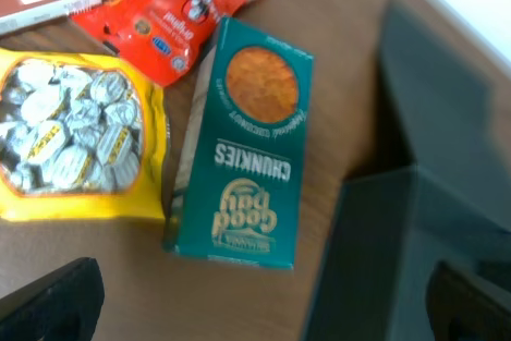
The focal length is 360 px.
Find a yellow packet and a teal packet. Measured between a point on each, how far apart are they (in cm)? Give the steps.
Yellow packet: pixel (39, 124), depth ≈ 19.3 cm
Teal packet: pixel (235, 199), depth ≈ 22.1 cm
Gap in the image plane ≈ 11.5 cm
Depth gap = 22.1 - 19.3 = 2.8 cm
Straight-line distance = sqrt(gap in the image plane^2 + depth gap^2) = sqrt(11.5^2 + 2.8^2) = 11.8 cm
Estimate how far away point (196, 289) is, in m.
0.241
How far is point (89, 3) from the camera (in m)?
0.222
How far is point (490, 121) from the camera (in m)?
0.464
